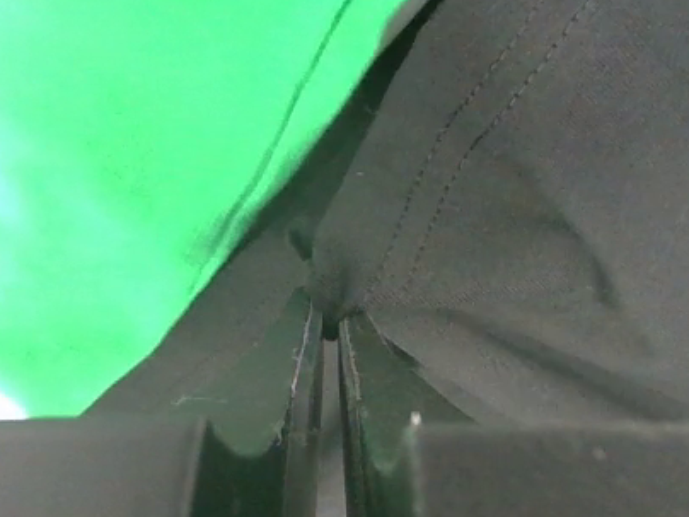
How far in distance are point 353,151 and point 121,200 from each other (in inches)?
2.10

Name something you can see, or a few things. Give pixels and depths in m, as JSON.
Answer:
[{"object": "black cloth", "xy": [517, 154], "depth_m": 0.144}, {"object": "green t-shirt", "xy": [57, 67], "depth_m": 0.128}]

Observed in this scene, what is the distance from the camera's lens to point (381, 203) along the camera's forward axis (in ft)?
0.493

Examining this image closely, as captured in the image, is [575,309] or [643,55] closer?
[643,55]

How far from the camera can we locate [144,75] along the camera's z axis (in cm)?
12.9

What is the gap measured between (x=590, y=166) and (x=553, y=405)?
6.3 centimetres

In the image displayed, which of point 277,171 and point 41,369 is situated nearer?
point 277,171

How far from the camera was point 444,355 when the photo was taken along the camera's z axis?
163mm

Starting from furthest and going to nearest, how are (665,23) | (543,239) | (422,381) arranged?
(543,239), (665,23), (422,381)

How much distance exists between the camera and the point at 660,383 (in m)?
0.171

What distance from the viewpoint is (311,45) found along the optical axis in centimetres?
12.0

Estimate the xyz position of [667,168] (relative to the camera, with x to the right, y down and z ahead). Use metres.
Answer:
(0.072, -0.020, 0.148)

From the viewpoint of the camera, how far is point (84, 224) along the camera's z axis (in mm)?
149

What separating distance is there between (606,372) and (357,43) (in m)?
0.105

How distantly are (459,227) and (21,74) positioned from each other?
3.84 inches

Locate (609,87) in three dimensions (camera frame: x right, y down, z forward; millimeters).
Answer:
(55, -35, 138)

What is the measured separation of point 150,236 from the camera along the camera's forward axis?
0.151 m

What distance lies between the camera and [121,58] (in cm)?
12.7
